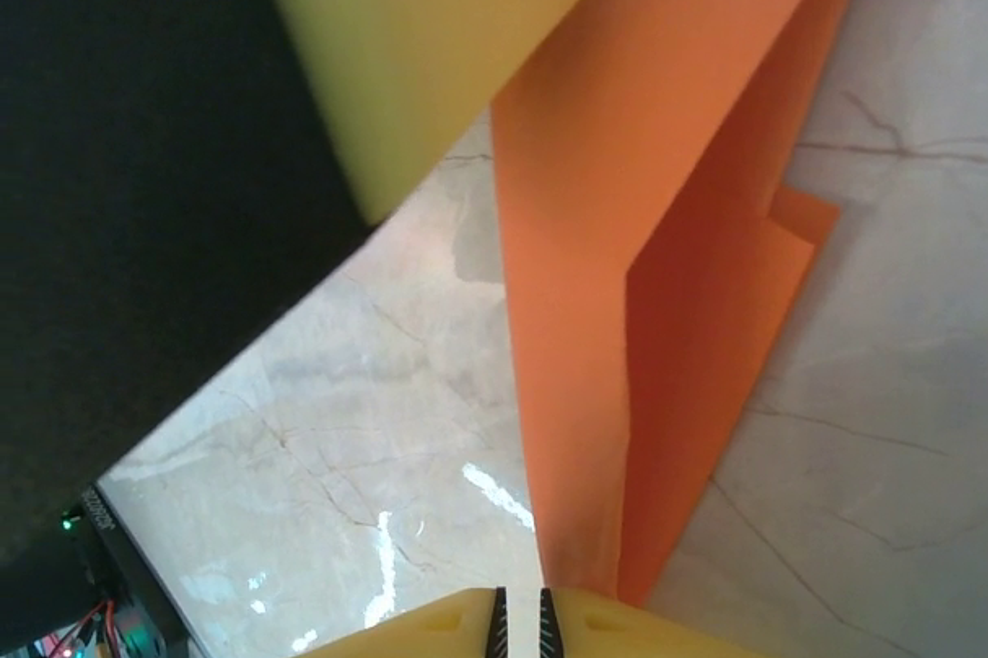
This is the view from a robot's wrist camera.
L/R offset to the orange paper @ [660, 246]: Right by 0.015 m.
